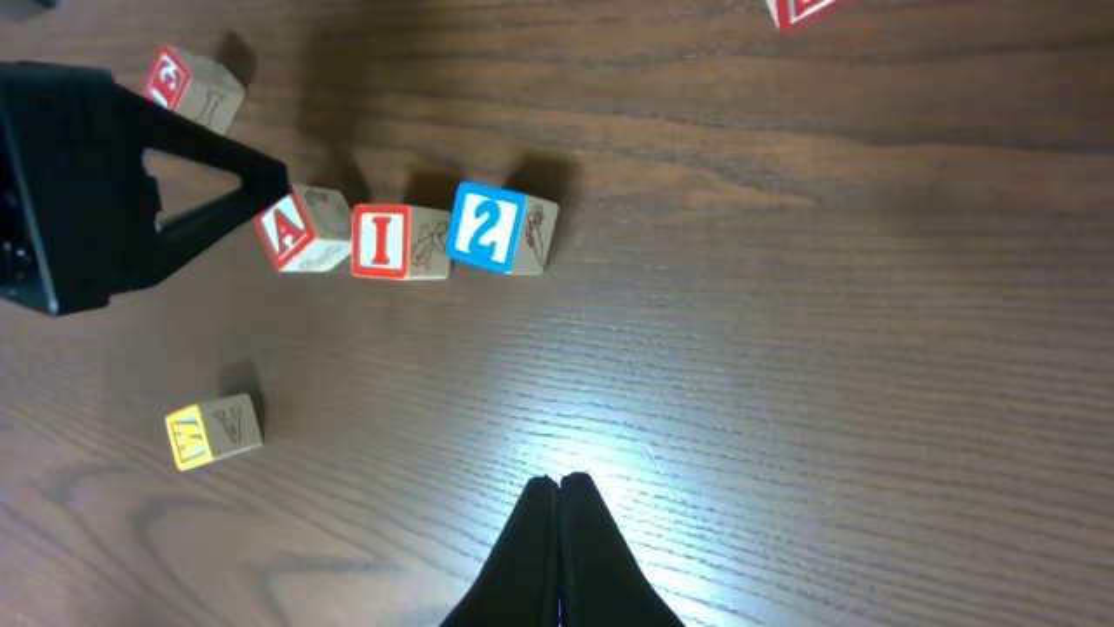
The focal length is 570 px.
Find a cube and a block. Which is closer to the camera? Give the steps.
Cube: pixel (303, 227), depth ≈ 24.5 cm
Block: pixel (211, 427), depth ≈ 28.7 cm
Comparison: 24.5 < 28.7
Closer to the camera: cube
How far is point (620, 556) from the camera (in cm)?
6.6
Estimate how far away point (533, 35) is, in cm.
22.9
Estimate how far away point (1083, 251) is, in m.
0.16
